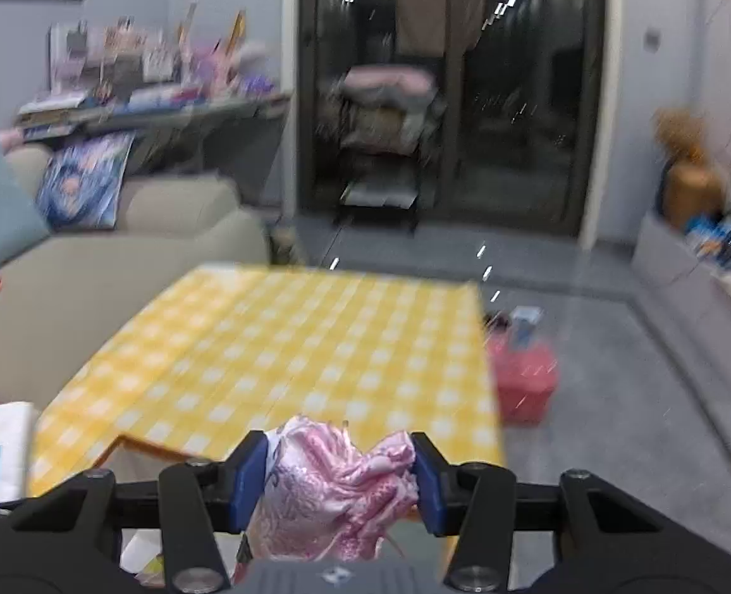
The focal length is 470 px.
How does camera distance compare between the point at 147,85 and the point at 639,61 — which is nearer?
the point at 147,85

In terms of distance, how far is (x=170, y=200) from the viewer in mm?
1288

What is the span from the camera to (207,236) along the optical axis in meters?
1.238

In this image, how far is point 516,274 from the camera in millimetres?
2101

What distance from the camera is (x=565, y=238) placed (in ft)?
8.581

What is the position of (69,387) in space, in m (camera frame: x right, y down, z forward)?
(-0.439, 0.128, 0.597)

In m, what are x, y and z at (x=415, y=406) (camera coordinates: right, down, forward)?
(0.066, 0.144, 0.616)

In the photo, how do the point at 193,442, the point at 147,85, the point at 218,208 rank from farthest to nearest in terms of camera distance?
the point at 147,85 → the point at 218,208 → the point at 193,442

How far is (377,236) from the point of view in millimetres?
2445

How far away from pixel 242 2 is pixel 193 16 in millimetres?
283

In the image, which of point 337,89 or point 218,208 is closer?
point 218,208

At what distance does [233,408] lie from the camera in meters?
0.592

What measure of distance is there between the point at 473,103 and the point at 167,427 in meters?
2.447

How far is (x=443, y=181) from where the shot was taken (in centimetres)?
261.0

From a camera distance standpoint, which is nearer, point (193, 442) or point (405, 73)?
point (193, 442)

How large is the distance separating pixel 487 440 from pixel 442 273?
5.082 feet

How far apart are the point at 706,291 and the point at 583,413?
36.51 inches

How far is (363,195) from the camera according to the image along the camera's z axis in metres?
2.548

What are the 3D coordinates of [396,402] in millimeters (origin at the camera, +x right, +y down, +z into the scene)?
(42, 140, 625)

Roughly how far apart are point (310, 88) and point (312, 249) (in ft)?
3.134

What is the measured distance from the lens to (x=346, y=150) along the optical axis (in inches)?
94.70

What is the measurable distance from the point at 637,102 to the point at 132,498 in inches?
110.33

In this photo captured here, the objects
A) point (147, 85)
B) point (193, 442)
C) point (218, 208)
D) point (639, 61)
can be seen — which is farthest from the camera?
point (639, 61)
